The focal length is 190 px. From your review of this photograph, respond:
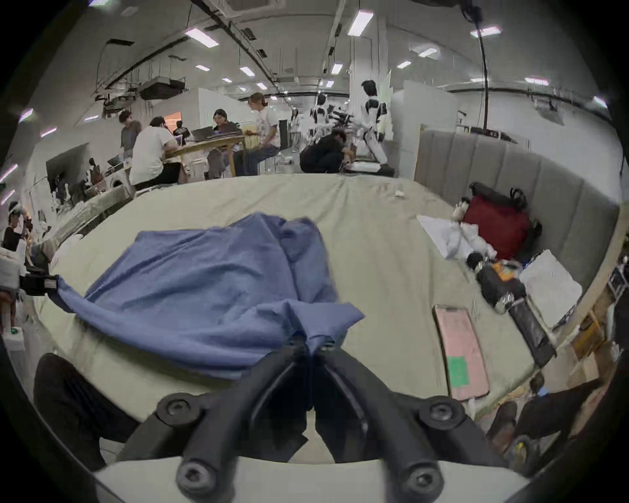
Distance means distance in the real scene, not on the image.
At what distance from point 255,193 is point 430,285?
2.320 feet

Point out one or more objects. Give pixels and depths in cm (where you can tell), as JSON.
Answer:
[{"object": "black umbrella", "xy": [532, 333]}, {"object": "grey headboard", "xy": [544, 177]}, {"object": "pink phone", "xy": [461, 350], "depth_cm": 19.9}, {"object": "red bag", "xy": [492, 224]}]

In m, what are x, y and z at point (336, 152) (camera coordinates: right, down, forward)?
(0.286, -1.276, 2.161)

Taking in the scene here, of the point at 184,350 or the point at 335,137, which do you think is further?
the point at 335,137

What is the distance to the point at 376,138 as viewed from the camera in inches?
83.99

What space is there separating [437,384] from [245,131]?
2473 mm

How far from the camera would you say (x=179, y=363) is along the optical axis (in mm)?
136

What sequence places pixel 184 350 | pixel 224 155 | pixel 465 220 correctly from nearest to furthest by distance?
pixel 184 350, pixel 465 220, pixel 224 155

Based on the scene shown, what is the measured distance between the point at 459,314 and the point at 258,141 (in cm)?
256.5

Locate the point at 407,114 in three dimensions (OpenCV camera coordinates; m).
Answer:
(1.442, -2.133, 2.135)

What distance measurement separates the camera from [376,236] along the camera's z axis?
18.27 inches

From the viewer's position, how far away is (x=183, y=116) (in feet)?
14.262

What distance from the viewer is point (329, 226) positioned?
500 millimetres

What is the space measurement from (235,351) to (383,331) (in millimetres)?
203

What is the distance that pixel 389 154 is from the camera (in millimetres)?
2948

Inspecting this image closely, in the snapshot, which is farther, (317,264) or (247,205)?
(247,205)

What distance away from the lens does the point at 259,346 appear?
158 mm

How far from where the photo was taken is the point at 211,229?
17.59 inches
